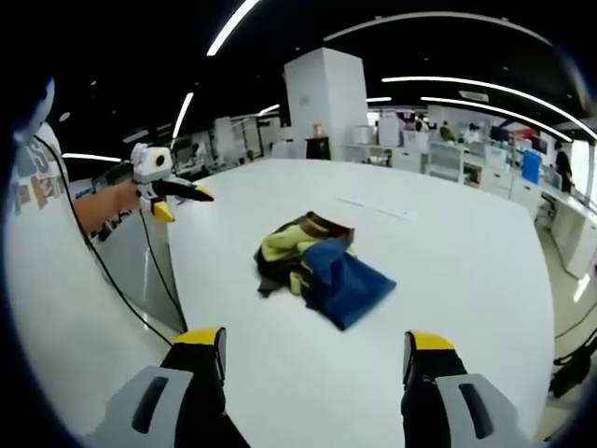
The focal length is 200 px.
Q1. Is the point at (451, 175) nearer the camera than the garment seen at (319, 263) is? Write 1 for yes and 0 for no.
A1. 0

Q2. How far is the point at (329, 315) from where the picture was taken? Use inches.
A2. About 10.7 inches from the camera.

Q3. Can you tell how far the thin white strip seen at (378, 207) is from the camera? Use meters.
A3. About 0.578 meters.

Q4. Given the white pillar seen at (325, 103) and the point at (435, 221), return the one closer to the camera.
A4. The nearer one is the point at (435, 221).

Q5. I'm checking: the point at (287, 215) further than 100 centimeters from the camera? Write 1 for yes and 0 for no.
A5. 0

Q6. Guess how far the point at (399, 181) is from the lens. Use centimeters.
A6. 80.7 centimeters from the camera.

